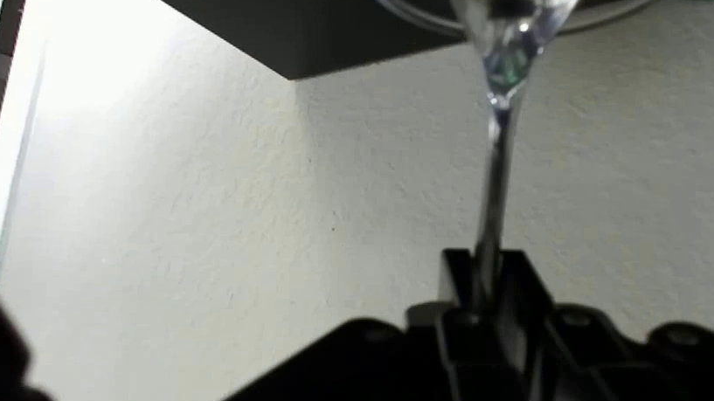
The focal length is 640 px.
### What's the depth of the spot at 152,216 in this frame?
50 centimetres

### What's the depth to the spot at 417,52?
41 centimetres

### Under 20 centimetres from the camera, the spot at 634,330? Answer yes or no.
No

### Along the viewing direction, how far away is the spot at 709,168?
30 centimetres

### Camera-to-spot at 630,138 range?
33 centimetres

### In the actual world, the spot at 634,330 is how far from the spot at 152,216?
36 centimetres

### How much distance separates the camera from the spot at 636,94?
33 centimetres

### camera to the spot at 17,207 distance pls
59 centimetres

